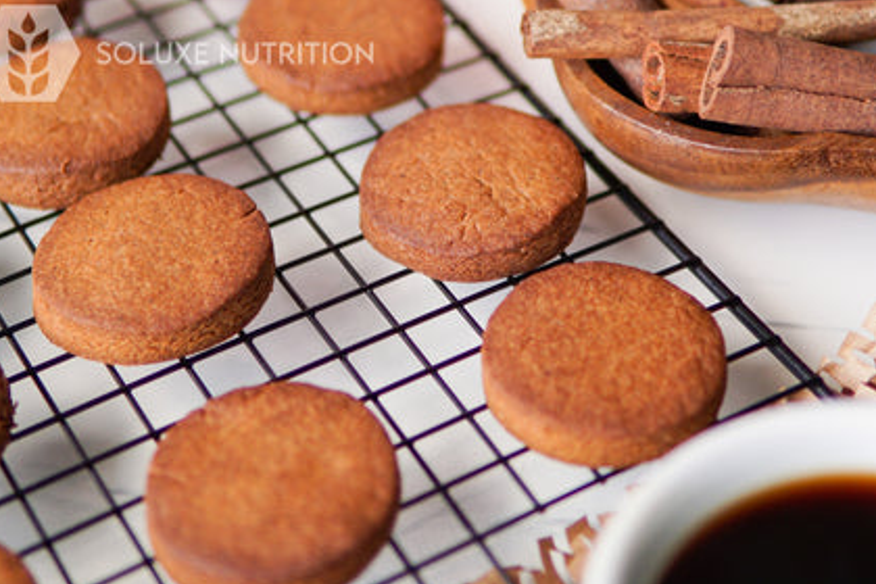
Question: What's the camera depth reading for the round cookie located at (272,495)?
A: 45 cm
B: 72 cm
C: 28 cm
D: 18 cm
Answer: A

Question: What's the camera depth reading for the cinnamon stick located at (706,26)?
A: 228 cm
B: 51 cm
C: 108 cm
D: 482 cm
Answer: B

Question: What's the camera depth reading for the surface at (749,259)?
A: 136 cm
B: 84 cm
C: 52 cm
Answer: C

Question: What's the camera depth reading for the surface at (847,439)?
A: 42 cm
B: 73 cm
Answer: A

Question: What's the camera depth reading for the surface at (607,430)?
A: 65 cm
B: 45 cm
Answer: B

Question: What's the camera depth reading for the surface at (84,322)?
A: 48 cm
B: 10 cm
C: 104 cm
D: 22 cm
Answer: A

